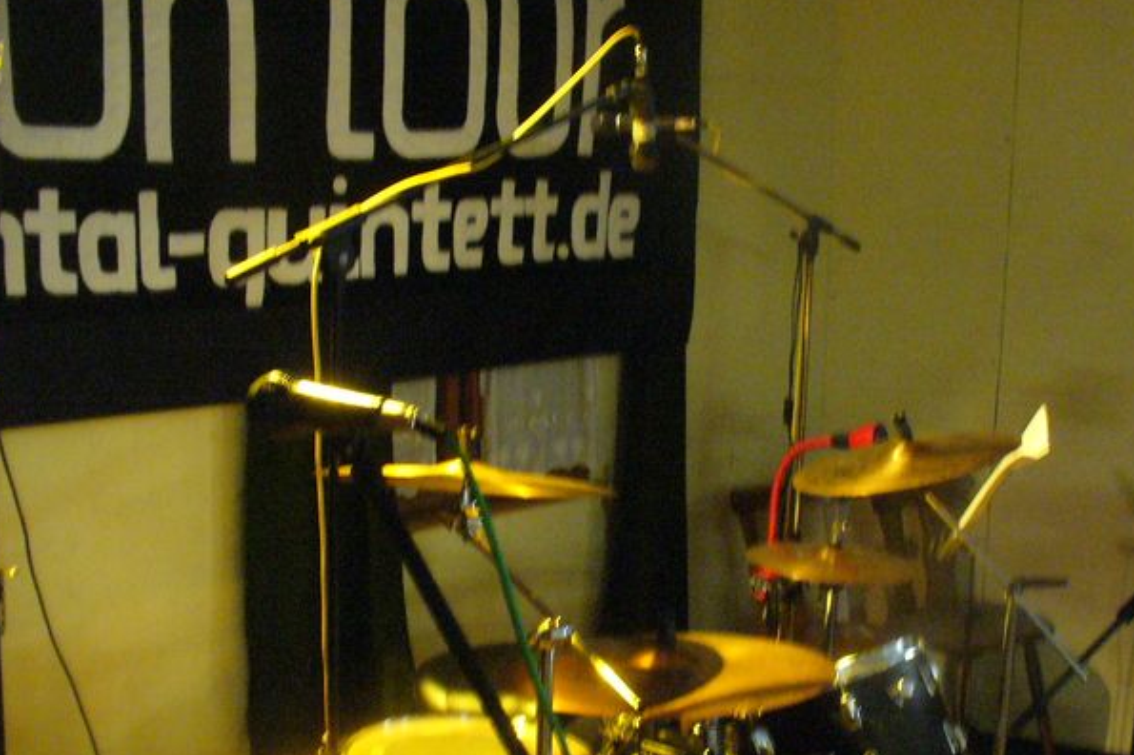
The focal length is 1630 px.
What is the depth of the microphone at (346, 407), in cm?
162.0
